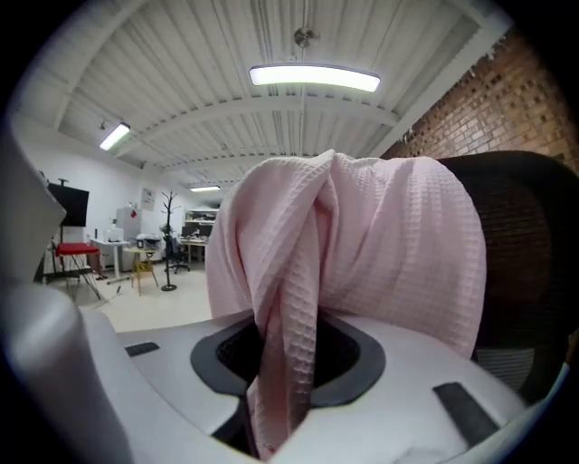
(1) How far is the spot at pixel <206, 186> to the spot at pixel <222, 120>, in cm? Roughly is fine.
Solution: 334 cm
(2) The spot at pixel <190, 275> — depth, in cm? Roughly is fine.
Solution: 281 cm
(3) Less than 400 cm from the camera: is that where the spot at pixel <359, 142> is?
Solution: Yes
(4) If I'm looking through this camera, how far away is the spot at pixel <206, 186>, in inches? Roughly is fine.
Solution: 177 in
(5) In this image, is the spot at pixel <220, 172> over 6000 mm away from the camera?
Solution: No
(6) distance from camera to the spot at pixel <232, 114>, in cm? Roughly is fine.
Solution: 151 cm
